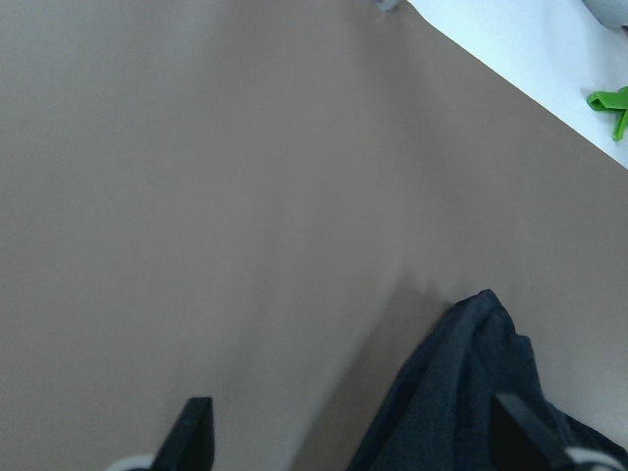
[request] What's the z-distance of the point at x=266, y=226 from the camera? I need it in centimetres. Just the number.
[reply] 28.7
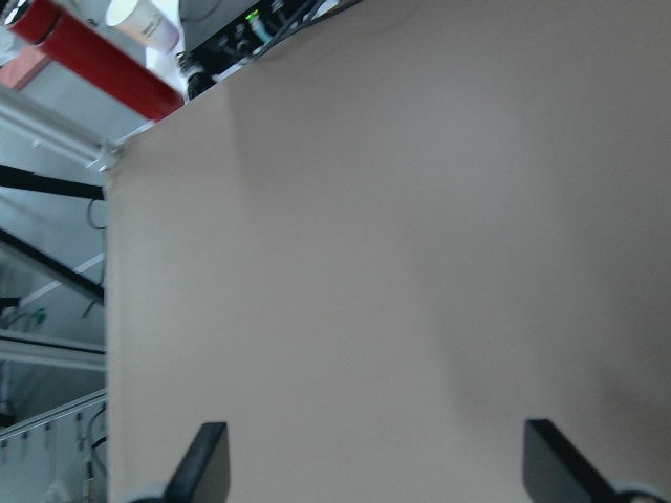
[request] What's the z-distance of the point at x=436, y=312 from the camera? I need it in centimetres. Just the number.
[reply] 35.5
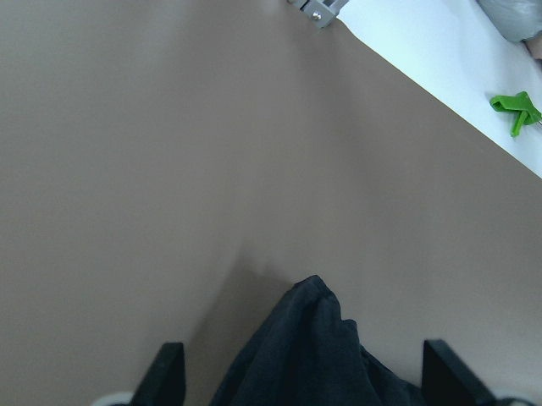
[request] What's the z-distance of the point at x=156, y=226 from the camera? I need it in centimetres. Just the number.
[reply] 26.6
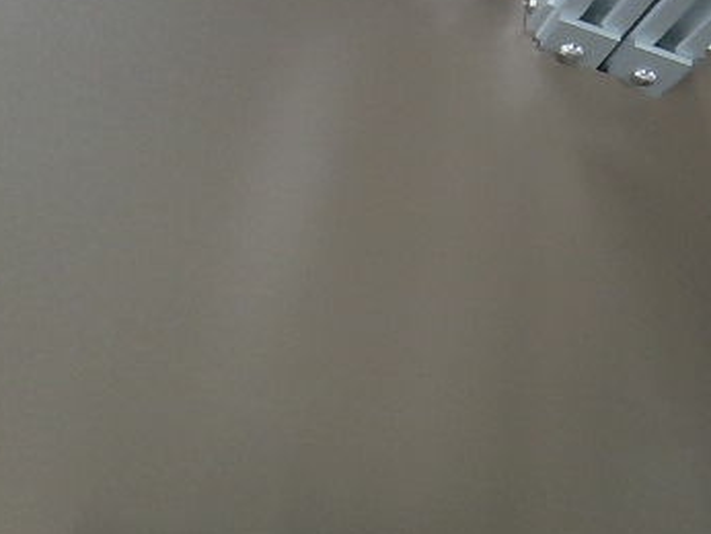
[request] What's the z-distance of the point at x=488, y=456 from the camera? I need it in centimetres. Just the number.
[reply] 31.4
